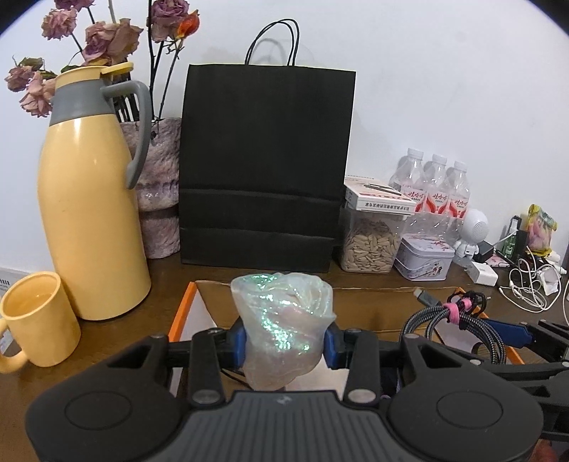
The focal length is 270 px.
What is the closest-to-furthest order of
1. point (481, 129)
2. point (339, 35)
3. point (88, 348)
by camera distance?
point (88, 348) < point (339, 35) < point (481, 129)

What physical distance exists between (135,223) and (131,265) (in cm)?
5.5

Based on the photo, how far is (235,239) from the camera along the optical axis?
0.419 m

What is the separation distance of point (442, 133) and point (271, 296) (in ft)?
1.806

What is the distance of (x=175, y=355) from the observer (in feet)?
0.297

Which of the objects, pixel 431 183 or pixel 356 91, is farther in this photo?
pixel 431 183

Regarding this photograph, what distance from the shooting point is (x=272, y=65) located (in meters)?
0.312

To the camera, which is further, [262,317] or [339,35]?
[339,35]

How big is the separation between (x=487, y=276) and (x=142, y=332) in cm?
62.2

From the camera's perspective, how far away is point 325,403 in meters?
0.057

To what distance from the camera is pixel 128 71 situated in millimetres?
205

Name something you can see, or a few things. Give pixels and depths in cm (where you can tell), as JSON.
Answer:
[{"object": "yellow jug", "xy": [92, 199], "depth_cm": 22.8}, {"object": "cable", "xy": [472, 323]}, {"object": "black paper bag", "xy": [263, 164], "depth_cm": 37.3}, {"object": "yellow mug", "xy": [36, 320]}, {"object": "crumpled iridescent plastic bag", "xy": [283, 327], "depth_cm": 11.8}]

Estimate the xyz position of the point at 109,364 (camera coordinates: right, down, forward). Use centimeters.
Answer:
(-5.8, 3.5, 6.7)

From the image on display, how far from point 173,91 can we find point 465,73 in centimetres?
62.0

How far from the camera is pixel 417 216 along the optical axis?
0.481 meters

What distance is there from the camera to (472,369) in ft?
0.201

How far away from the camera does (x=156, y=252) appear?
427mm

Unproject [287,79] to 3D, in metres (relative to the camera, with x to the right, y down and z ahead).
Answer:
(0.003, -0.255, 0.319)
